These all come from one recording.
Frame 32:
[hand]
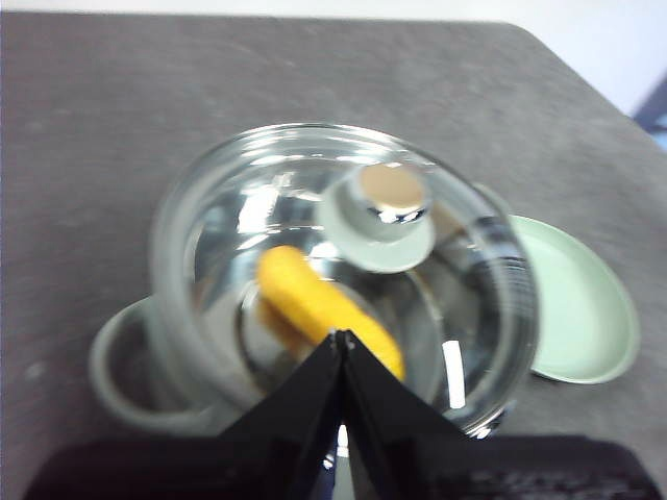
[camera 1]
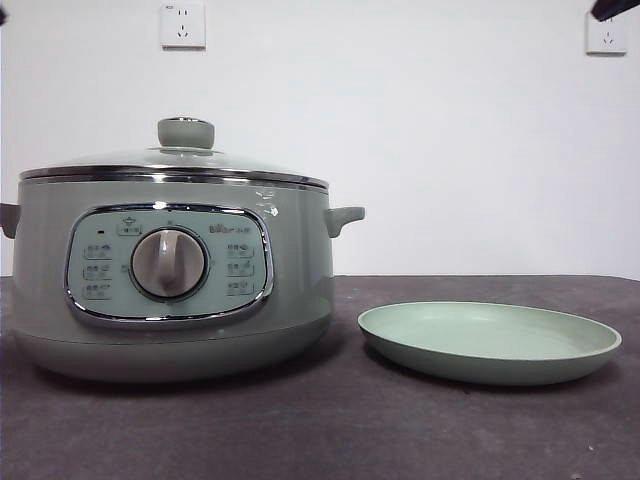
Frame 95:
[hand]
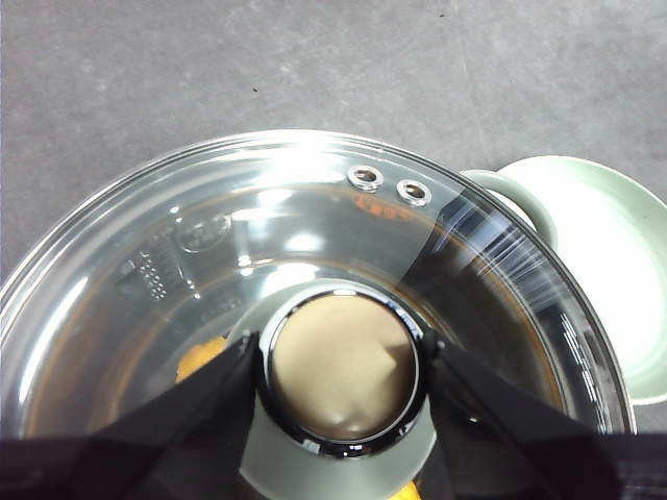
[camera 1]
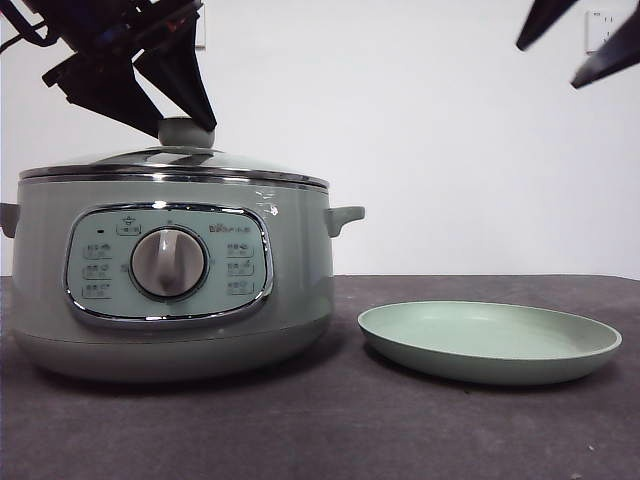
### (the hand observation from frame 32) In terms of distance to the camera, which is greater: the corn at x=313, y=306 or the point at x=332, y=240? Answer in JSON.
{"result": "corn at x=313, y=306"}

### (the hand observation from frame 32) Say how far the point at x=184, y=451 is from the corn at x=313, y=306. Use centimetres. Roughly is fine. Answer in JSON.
{"result_cm": 26}

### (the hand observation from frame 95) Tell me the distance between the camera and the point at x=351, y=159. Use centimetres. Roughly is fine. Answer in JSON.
{"result_cm": 22}

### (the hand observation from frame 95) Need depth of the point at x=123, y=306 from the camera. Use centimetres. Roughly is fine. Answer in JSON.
{"result_cm": 20}

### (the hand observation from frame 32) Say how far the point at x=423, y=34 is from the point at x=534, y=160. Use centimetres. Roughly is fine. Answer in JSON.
{"result_cm": 34}

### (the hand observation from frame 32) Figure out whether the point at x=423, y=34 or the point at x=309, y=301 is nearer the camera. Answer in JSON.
{"result": "point at x=309, y=301"}

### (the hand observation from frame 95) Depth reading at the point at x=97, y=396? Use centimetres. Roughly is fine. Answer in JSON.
{"result_cm": 19}

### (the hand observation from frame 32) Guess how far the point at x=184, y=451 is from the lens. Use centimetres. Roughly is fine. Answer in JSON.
{"result_cm": 6}

